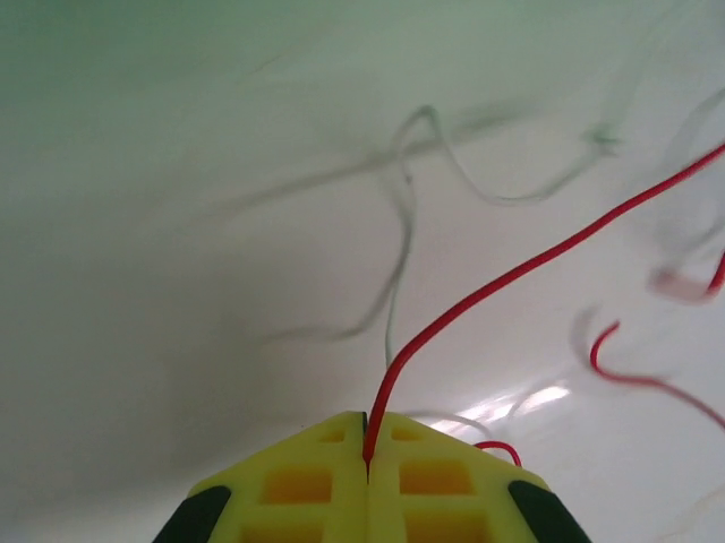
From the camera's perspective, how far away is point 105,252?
11.4cm

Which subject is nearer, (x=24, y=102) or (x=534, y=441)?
(x=24, y=102)

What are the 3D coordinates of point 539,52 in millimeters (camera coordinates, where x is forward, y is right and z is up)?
(139, 56, 69)

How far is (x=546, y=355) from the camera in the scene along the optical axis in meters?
0.14

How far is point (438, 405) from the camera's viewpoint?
13.3cm

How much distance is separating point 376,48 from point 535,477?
0.381 feet

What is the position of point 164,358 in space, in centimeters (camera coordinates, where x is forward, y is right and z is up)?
(11.7, -5.2, -2.3)

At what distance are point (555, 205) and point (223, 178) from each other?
0.330 ft

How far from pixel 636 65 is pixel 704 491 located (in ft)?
0.48

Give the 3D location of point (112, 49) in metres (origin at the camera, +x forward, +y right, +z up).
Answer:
(0.114, -0.065, 0.057)

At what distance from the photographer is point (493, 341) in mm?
136

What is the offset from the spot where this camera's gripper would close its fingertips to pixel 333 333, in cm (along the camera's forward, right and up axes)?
(3.3, -1.0, 1.7)

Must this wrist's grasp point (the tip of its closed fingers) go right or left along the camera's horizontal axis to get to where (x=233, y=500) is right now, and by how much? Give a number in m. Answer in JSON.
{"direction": "left", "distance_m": 0.019}

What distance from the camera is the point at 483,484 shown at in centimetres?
6.3

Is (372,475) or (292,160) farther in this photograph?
(292,160)

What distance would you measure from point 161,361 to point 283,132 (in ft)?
0.23

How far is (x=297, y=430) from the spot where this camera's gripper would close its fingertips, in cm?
3.8

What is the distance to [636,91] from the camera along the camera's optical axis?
14.6 centimetres

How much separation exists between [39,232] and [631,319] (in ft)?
0.58

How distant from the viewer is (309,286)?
12.5cm

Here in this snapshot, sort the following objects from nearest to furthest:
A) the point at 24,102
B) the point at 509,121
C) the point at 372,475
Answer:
1. the point at 372,475
2. the point at 24,102
3. the point at 509,121

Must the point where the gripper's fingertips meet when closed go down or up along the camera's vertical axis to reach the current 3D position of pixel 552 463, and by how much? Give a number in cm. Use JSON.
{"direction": "down", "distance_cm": 2.6}

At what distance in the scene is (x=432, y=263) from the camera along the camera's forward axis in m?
0.13

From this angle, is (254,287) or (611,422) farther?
(611,422)

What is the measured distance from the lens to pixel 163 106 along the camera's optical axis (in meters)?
0.12

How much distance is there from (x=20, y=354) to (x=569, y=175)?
0.534 ft

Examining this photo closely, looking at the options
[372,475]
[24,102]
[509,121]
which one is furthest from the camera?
[509,121]
